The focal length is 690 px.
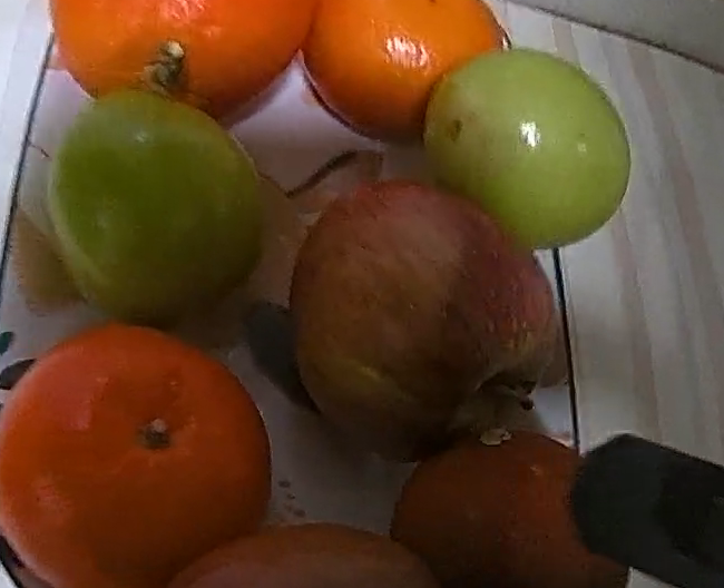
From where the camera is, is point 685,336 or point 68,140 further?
point 685,336

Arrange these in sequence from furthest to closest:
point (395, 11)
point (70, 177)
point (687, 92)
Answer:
point (687, 92) → point (395, 11) → point (70, 177)

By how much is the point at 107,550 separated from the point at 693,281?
24.1cm

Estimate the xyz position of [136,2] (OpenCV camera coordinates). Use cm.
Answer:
(-5.3, -7.5, 15.4)

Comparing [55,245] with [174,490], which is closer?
[174,490]

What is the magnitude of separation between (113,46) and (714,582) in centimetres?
17.0

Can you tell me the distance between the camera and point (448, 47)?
0.633 ft

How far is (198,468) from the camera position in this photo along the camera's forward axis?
0.127 metres

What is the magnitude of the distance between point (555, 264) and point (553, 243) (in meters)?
0.062

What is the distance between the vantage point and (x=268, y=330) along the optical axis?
7.64 inches

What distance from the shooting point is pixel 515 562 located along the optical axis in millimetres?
122

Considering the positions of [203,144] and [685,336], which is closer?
[203,144]

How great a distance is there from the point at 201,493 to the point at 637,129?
25.0 cm

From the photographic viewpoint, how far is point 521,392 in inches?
6.08

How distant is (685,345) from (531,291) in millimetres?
129

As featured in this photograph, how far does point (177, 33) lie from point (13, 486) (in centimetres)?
11.3

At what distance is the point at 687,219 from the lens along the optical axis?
0.272m

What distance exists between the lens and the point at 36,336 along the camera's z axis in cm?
16.0

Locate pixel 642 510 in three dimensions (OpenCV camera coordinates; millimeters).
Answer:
(42, 30, 90)

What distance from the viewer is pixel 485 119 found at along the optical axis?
16.3 cm

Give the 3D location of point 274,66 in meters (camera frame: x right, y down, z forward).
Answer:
(-0.023, -0.065, 0.184)

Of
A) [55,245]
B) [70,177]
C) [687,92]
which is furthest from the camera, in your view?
[687,92]

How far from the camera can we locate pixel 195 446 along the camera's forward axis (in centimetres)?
12.8
